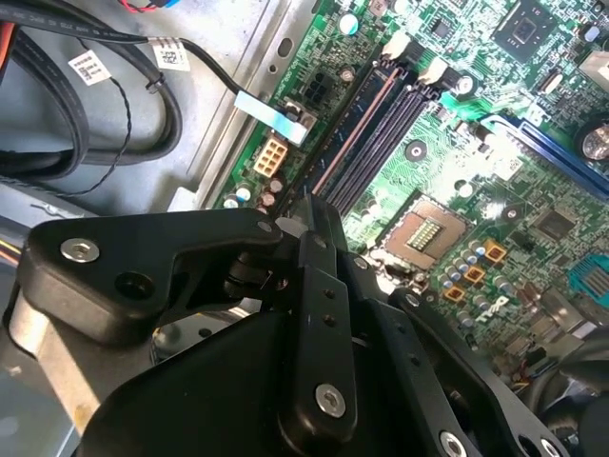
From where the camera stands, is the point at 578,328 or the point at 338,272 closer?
the point at 338,272

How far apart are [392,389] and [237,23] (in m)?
0.18

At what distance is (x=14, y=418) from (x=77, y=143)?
4.56 inches

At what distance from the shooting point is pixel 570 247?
0.24 meters

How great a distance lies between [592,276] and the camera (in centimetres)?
23.5

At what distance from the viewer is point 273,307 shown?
10.6cm

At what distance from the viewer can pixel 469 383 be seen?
0.305 feet

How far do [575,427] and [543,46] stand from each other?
19.6 cm

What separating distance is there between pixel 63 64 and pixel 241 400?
19.6cm

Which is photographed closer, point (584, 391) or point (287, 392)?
point (287, 392)

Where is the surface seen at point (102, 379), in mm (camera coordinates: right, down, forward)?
(-33, 25, 61)

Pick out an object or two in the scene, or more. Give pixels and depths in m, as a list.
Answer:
- ram (354, 129): 0.157 m

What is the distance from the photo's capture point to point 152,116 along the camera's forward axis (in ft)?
0.67

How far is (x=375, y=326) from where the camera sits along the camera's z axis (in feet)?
0.30

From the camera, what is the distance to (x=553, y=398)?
0.719ft

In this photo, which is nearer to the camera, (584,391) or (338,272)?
(338,272)

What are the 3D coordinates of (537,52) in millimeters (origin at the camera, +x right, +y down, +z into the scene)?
(112, -84, 179)

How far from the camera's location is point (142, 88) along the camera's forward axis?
0.641 ft
